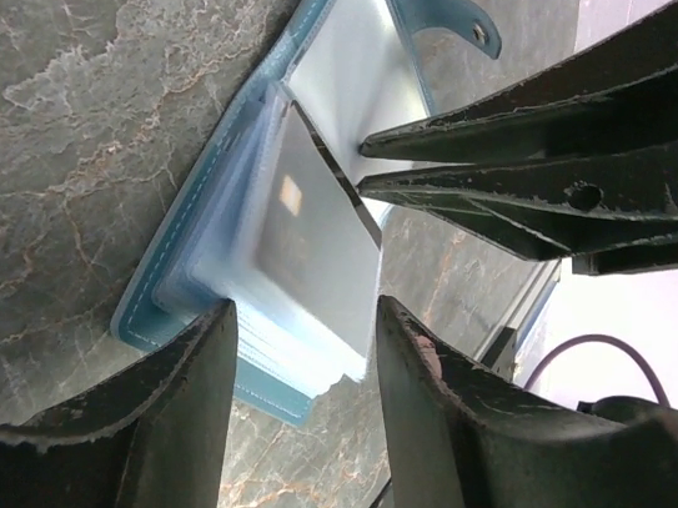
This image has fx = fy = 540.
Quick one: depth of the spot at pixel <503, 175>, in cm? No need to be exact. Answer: The depth is 17 cm.
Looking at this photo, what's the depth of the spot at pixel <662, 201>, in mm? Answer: It's roughly 144 mm from the lens.
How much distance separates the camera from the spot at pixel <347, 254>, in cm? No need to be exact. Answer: Around 19 cm.
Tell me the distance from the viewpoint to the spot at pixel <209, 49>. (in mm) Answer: About 143 mm.
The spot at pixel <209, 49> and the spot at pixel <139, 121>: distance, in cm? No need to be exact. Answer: approx 3 cm
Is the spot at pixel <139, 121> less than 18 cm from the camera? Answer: yes
